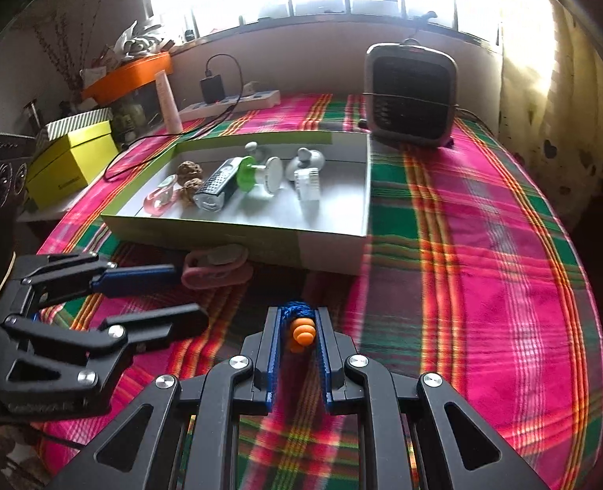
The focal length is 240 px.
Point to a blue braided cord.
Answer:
(298, 310)

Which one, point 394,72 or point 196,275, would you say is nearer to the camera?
point 196,275

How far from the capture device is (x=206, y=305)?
147mm

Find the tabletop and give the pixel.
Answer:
(474, 246)

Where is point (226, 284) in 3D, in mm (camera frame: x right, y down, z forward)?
(-48, 25, 149)

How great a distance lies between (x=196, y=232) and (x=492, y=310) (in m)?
0.21

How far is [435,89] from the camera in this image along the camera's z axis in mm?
206

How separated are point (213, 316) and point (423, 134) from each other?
298mm

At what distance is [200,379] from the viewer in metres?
0.07

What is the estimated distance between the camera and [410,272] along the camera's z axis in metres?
0.15

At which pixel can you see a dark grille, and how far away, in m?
(411, 96), 0.227 m

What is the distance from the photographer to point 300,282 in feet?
0.50

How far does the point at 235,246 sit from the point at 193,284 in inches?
1.44

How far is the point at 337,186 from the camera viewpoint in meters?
0.22

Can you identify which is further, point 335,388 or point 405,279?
point 405,279

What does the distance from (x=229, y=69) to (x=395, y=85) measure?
50.9 centimetres

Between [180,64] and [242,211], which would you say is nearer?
[242,211]

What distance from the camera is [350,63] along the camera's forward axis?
0.46 metres

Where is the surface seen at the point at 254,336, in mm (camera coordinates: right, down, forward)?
(-19, 38, 95)

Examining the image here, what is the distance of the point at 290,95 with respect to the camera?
1.677ft
